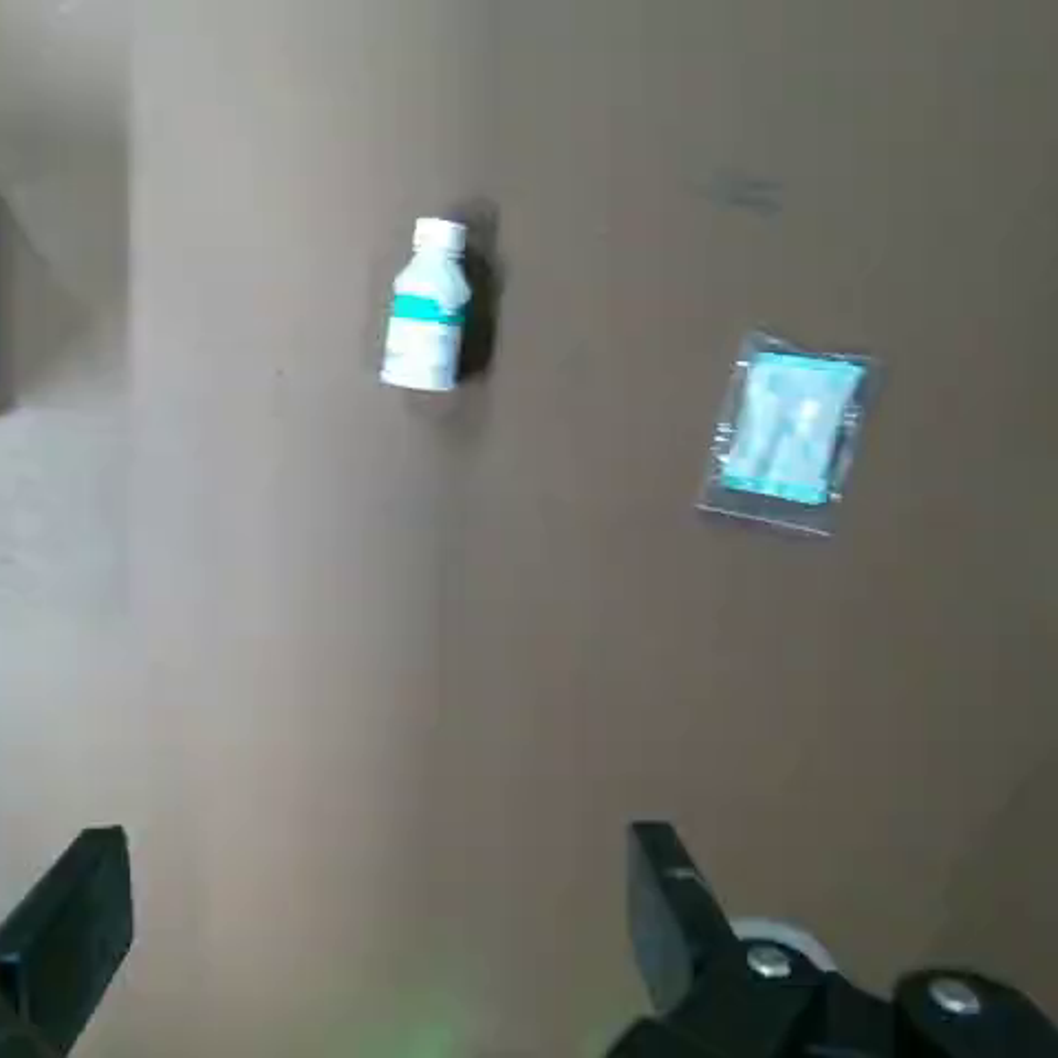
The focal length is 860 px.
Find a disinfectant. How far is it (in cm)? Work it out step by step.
Position in the image: (433, 287)
Opposite edges: (415, 389), (443, 221)
Size in pixels = sqrt((443 - 415)^2 + (389 - 221)^2) = 170 px
True size ≈ 9.9 cm
Depth = focal length * true size / size in pixels = 860 * 9.9 / 170 = 50.1 cm
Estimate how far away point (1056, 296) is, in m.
0.52
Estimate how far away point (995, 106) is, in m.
0.49
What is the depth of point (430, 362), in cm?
50.9
